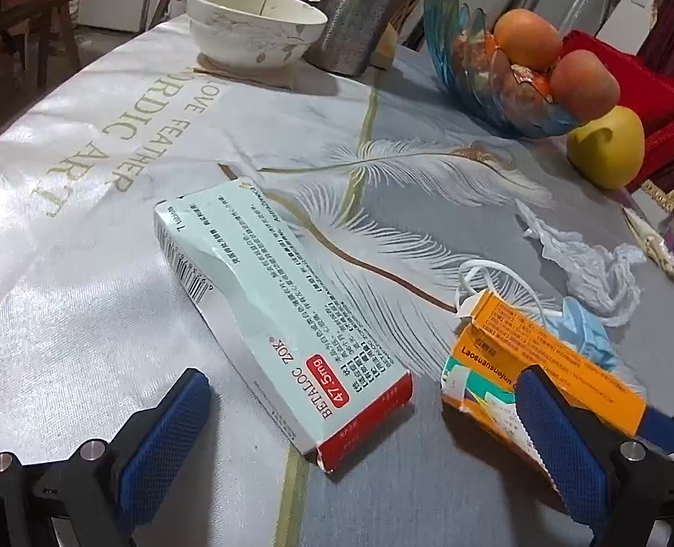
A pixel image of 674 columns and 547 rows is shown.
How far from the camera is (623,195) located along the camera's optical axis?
51.5 cm

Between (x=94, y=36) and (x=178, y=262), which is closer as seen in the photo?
(x=178, y=262)

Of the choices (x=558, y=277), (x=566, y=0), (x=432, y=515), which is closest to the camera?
(x=432, y=515)

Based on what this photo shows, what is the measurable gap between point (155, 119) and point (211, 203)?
0.102 metres

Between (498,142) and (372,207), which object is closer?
(372,207)

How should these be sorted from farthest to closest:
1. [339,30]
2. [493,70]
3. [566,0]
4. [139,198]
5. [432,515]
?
[566,0] > [493,70] > [339,30] > [139,198] > [432,515]

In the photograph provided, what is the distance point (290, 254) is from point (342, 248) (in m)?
0.045

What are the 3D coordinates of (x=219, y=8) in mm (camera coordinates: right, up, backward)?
(-86, 183, -204)

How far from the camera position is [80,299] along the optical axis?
0.118 metres

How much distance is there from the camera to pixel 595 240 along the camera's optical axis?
31.7 centimetres

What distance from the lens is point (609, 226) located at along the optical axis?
36.7 centimetres

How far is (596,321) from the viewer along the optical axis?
180 mm

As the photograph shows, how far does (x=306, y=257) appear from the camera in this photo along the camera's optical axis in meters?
0.144

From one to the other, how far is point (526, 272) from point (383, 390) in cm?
16.2

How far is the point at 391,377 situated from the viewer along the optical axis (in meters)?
0.122

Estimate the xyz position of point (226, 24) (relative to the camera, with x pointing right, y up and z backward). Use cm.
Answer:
(-8.2, 17.4, -21.4)

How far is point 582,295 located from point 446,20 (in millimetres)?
319

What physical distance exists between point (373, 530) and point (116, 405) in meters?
0.095

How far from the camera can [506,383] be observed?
0.428 feet

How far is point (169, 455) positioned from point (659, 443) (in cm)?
21.9

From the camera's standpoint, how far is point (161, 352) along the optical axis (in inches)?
4.73

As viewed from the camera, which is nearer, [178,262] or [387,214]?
[178,262]

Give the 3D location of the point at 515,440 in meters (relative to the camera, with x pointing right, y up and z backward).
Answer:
(0.068, -0.065, -0.123)
